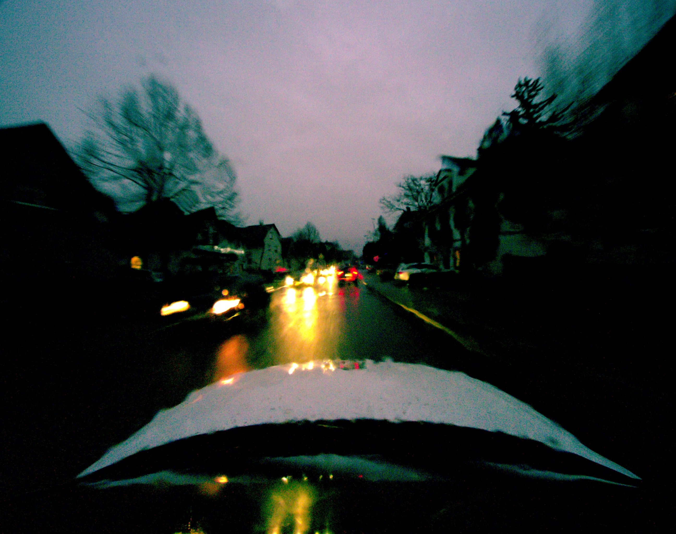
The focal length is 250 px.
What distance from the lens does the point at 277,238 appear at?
180ft

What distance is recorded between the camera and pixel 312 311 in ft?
28.1

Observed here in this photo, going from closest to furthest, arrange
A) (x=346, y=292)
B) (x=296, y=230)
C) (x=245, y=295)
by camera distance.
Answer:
(x=245, y=295)
(x=346, y=292)
(x=296, y=230)

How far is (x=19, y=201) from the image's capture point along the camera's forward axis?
1187 cm

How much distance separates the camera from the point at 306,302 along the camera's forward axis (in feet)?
35.9

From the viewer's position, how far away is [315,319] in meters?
7.37

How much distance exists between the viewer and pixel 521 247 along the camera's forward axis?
16.0 m

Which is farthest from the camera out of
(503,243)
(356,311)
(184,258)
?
(184,258)

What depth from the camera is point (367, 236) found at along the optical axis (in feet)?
120

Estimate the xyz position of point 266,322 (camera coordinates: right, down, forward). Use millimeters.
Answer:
(-2179, 1615, 7238)

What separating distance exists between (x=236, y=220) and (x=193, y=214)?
6.95 ft

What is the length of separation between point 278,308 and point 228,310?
2.95 metres

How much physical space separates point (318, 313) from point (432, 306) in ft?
12.6

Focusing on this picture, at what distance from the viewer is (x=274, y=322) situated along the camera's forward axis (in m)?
7.22

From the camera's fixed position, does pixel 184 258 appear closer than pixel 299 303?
No

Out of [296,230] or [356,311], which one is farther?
[296,230]

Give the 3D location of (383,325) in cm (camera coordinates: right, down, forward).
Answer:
(105, 154, 656)

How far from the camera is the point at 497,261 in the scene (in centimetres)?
1608

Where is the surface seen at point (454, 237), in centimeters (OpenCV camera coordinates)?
(887, -216, 2003)

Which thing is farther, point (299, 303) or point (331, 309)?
point (299, 303)

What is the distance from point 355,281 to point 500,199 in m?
11.6

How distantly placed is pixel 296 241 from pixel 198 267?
2371 centimetres

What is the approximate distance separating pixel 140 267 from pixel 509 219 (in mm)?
33258
